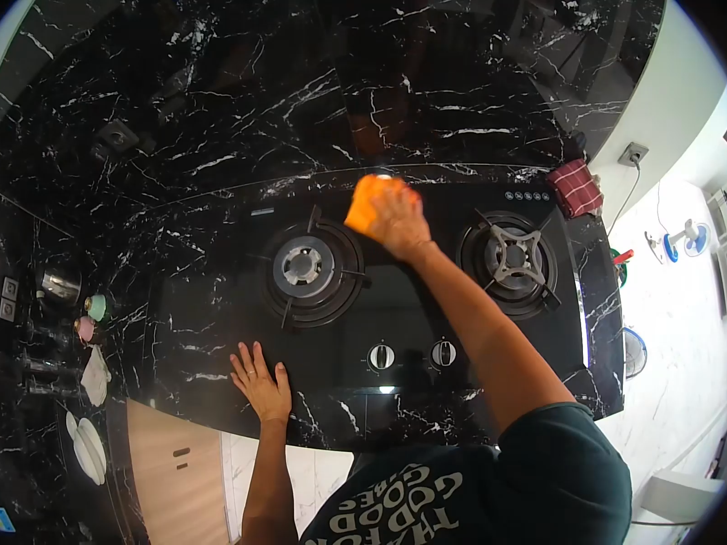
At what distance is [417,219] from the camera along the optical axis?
0.530 meters

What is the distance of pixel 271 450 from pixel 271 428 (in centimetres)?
5.0

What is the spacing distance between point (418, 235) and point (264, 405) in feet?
1.369

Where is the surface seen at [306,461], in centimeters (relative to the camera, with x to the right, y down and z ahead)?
(-28.2, 98.3, 118.4)

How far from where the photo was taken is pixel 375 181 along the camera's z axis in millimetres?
576

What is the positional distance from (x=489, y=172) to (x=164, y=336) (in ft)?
2.915

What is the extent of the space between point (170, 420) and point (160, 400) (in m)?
0.509

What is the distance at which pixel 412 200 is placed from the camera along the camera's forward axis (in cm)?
55.4

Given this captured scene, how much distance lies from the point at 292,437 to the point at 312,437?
0.043 m

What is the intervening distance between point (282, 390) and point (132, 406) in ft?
2.386

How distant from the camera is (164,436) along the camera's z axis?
2.520 feet

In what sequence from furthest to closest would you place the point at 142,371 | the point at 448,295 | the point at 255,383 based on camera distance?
the point at 142,371 → the point at 255,383 → the point at 448,295

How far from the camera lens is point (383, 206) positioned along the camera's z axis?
1.793 feet

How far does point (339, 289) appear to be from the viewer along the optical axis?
20.87 inches

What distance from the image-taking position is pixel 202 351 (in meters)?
0.537

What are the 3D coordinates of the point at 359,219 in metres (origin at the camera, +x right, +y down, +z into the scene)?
(-0.007, -0.103, 0.537)

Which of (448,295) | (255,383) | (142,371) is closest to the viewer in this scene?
(448,295)

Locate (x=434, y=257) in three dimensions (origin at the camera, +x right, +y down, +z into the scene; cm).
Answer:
(11.3, -2.4, 43.7)

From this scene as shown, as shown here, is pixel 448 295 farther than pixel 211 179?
No

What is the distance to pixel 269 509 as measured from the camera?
27.7 centimetres

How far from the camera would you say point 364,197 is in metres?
0.560

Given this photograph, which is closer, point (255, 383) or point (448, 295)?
point (448, 295)
